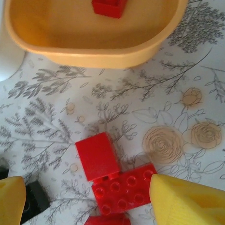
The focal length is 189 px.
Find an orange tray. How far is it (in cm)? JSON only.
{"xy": [98, 51], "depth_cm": 15.1}
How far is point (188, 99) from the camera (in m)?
0.190
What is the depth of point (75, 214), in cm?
20.2
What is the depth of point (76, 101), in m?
0.221
